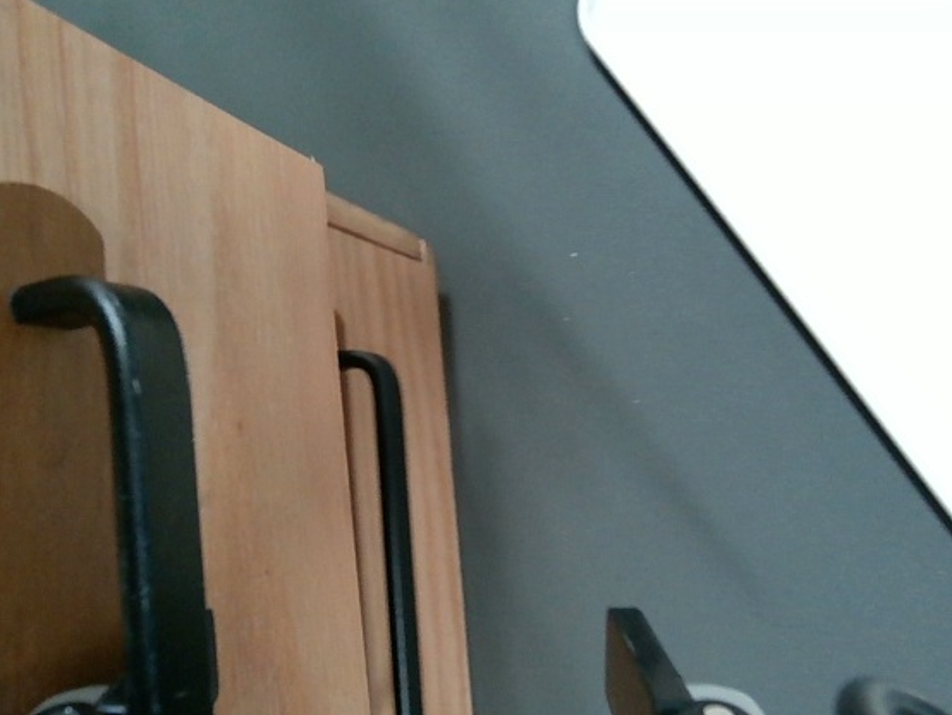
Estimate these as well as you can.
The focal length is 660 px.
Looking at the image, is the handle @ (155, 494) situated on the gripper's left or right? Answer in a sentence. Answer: The lateral correction needed for the handle @ (155, 494) is to the left.
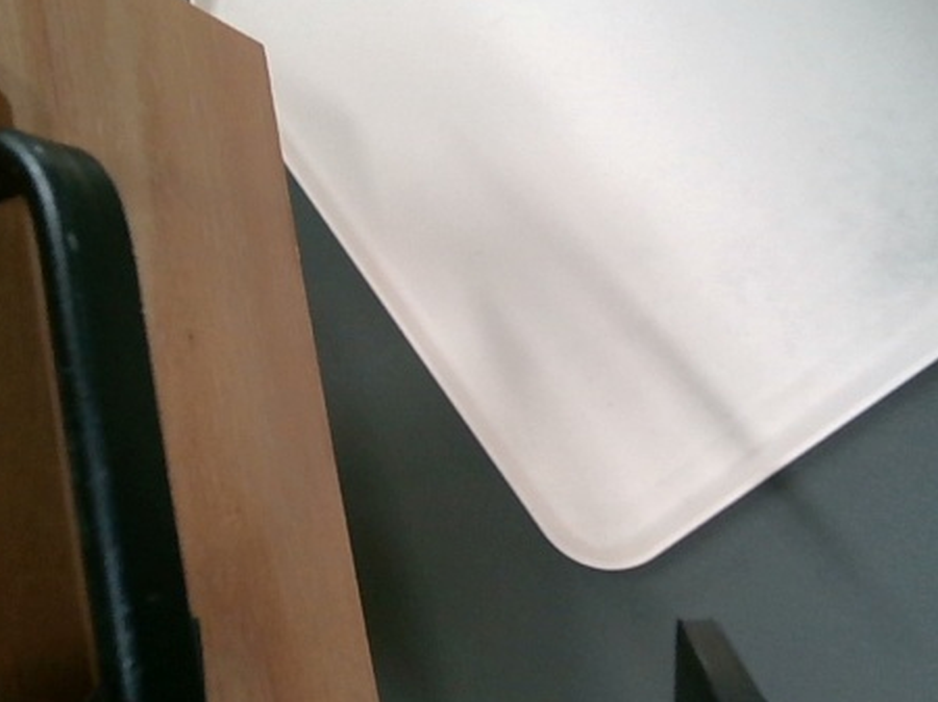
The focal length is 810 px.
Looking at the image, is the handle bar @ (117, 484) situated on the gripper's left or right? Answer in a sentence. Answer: The lateral correction needed for the handle bar @ (117, 484) is to the left.
